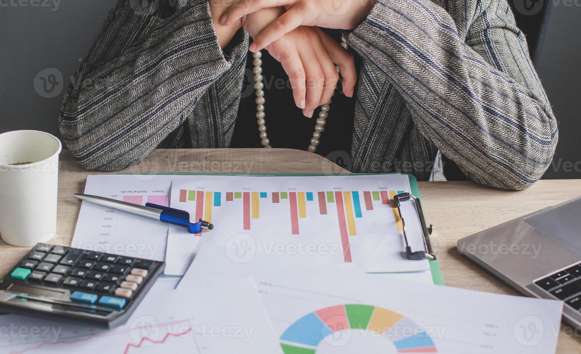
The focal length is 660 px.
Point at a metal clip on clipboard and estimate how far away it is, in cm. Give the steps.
Position in the image: (424, 228)
Endpoints: (404, 193), (424, 258)
Apparent span = √((424 - 404)² + (258 - 193)²) = 68 px
Real span ≈ 7.7 cm
Depth = focal length × real span / apparent span = 660 × 7.7 / 68 = 74.7 cm
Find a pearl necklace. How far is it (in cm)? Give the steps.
Position in the image: (263, 100)
Endpoints: (252, 71), (320, 132)
Apparent span = √((320 - 252)² + (132 - 71)²) = 91 px
Real span ≈ 14.8 cm
Depth = focal length × real span / apparent span = 660 × 14.8 / 91 = 107.3 cm
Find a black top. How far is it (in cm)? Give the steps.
Position in the image: (289, 114)
Endpoints: (240, 102), (352, 123)
Apparent span = √((352 - 240)² + (123 - 102)²) = 114 px
Real span ≈ 18.9 cm
Depth = focal length × real span / apparent span = 660 × 18.9 / 114 = 109.4 cm
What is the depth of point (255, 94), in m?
1.07
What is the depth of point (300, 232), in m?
0.75
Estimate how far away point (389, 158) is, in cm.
103.6
